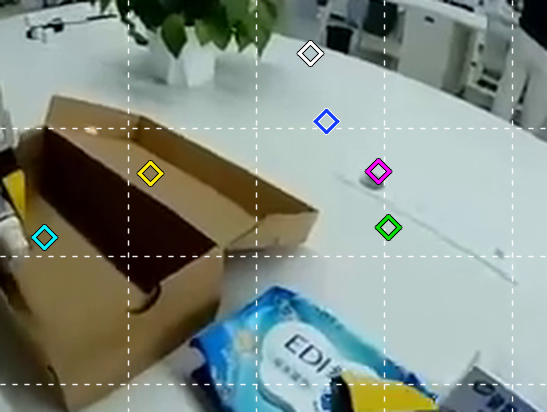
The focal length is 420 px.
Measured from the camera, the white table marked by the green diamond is 516 mm away.
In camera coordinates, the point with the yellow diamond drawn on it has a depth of 444 mm.
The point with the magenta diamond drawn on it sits 625 mm from the camera.
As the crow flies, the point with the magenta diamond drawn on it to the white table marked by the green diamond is 134 mm.
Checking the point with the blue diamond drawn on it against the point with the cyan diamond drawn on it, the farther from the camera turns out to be the point with the blue diamond drawn on it.
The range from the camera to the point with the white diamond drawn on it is 1114 mm.
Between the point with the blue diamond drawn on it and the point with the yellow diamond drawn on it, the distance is 396 mm.
